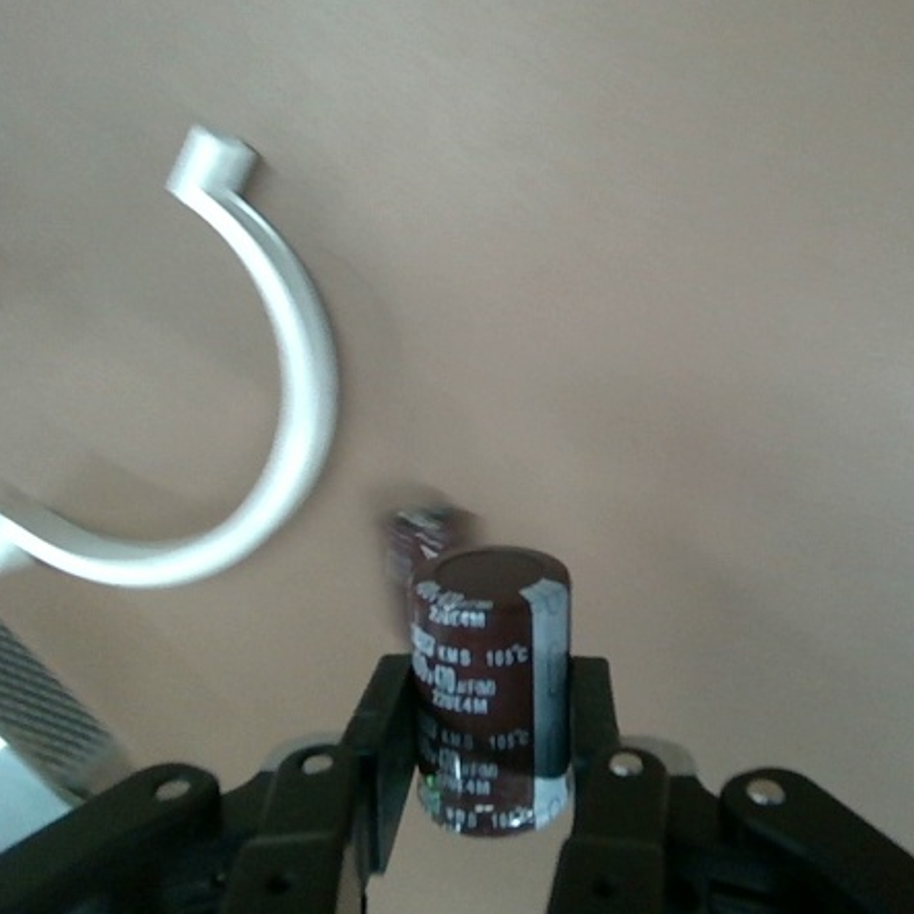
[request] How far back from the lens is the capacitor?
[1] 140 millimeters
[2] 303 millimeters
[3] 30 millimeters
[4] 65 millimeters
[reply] [1]
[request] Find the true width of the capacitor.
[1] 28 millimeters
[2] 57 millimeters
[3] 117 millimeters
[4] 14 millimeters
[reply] [1]
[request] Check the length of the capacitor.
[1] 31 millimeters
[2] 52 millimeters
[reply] [2]
